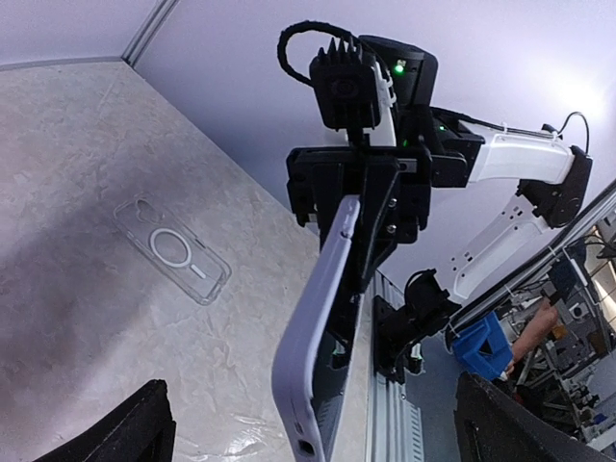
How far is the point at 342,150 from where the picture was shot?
22.8cm

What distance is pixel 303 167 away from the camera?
0.222 meters

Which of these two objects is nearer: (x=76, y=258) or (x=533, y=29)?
(x=76, y=258)

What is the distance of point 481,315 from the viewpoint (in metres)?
0.770

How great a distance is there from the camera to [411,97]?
0.873 feet

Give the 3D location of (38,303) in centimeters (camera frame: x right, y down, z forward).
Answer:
(-21.9, 5.8, 21.0)

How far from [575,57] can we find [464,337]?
713mm

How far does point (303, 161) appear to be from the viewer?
22.0 cm

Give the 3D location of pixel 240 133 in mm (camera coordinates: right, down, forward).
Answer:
(-144, -206, 685)

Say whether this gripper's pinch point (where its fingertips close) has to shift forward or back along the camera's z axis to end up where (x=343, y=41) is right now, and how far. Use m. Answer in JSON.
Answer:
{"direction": "forward", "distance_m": 0.064}

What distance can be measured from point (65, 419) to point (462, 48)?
765 millimetres

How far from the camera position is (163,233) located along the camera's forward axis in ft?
1.228

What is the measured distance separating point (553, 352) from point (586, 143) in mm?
3498

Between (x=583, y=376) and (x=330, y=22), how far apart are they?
3693 mm

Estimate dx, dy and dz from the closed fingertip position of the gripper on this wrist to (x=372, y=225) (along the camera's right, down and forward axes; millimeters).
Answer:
(33, -54, 89)

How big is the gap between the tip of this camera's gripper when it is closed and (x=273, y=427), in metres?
0.256

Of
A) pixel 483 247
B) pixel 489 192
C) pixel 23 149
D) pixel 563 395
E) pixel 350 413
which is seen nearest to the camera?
pixel 23 149

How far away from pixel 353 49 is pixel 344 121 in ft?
0.148

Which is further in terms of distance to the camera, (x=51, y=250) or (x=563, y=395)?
(x=563, y=395)

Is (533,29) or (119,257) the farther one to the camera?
(533,29)

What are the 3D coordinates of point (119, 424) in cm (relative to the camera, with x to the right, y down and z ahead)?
(-4.6, 4.7, 6.5)

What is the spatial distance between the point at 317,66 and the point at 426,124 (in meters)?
0.150

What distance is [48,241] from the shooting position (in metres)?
0.250

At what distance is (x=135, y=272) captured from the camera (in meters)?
0.309

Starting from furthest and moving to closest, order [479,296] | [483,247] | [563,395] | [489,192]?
[563,395]
[479,296]
[489,192]
[483,247]

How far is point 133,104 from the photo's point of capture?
1.650 ft

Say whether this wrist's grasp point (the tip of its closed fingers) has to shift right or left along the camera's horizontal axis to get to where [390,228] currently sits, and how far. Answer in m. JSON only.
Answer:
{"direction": "right", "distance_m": 0.052}
